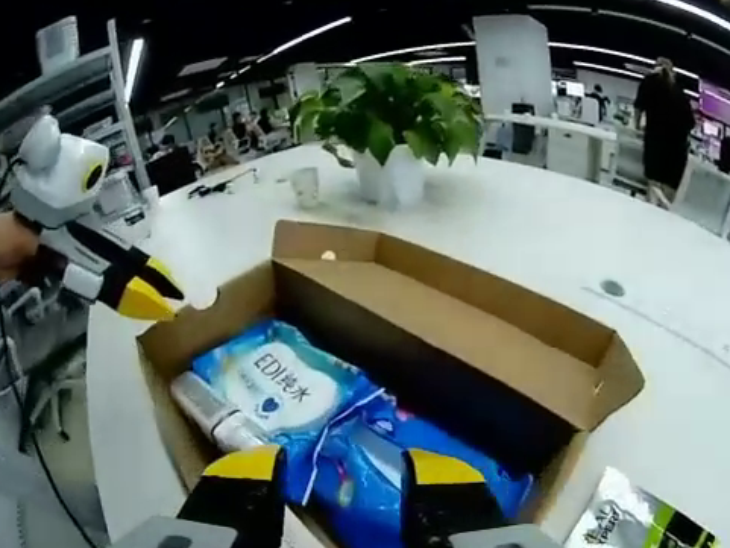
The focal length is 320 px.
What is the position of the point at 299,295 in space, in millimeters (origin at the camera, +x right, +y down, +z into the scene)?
(-58, 19, 280)

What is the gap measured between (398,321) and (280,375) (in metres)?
0.110

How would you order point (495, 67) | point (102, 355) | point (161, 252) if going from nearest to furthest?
point (102, 355), point (161, 252), point (495, 67)

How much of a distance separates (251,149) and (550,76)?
5216 mm

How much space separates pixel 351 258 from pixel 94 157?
0.964ft

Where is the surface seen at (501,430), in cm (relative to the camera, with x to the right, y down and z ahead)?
(8.0, 8.7, 15.5)

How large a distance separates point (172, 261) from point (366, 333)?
0.523 meters

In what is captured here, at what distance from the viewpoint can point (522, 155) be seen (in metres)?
3.963

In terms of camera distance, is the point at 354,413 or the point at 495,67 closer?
the point at 354,413

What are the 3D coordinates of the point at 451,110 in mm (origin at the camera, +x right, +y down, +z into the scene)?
(156, -291, 502)

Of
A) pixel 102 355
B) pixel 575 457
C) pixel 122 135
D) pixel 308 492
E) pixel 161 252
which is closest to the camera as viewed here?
pixel 575 457

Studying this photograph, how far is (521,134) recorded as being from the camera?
151.98 inches

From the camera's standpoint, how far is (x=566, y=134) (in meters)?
2.285

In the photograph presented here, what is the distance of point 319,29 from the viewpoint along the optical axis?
4.366m

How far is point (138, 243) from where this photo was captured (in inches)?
28.42

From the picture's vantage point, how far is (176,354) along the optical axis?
24.8 centimetres

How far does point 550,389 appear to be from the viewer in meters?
0.156

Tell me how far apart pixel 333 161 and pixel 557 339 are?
3.530 feet

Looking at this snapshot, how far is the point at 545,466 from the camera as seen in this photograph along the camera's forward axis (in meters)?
0.129

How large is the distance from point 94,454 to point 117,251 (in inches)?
8.39

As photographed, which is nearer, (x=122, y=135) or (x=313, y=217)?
(x=313, y=217)

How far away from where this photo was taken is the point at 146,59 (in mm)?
3420

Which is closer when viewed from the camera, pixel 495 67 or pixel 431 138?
pixel 431 138
